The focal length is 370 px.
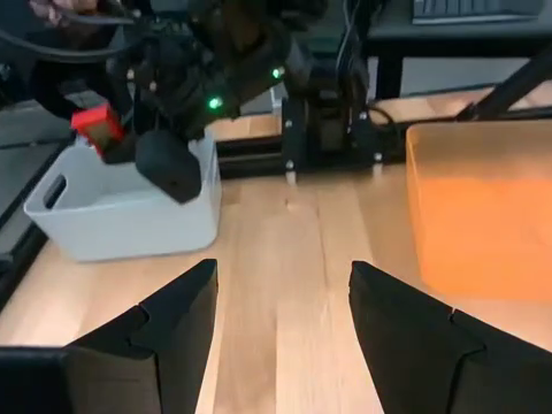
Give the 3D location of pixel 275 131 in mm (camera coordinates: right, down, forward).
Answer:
(-2, -113, 560)

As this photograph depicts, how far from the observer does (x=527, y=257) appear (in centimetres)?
28.2

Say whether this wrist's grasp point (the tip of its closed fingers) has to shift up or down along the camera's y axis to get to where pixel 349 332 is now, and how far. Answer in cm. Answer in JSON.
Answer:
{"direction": "down", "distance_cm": 8.4}

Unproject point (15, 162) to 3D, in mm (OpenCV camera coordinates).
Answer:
(-1712, -292, 2303)

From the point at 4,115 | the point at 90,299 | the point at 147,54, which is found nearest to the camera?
the point at 147,54

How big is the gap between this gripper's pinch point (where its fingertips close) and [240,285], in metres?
0.26

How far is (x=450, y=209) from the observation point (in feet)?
1.34

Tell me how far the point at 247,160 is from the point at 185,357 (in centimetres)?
43.9

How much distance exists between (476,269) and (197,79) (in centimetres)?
26.8

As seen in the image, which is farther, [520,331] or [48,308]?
[48,308]

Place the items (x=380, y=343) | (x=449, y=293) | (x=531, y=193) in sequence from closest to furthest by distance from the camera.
(x=380, y=343) → (x=449, y=293) → (x=531, y=193)

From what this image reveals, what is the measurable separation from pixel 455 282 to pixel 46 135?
9.584 feet

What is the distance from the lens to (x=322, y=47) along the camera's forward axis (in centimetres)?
38.9

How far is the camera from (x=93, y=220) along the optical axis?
1.167ft

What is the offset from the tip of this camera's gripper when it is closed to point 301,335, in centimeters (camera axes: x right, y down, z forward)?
(2.0, 8.7, 20.4)

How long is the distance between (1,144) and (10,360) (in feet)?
10.49

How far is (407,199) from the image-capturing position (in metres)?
0.43

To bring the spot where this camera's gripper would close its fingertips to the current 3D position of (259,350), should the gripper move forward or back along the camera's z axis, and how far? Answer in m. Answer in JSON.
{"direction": "forward", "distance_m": 0.197}

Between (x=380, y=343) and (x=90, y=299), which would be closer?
(x=380, y=343)

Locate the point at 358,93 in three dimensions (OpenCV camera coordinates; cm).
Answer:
(9.1, -12.7, 42.5)

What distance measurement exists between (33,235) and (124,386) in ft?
1.53

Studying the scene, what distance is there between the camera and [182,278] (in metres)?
0.09

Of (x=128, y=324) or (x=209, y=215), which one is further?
(x=209, y=215)

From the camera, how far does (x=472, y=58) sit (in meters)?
0.66

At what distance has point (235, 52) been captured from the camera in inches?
11.32

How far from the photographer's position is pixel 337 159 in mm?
465

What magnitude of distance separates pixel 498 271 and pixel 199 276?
28.6 cm
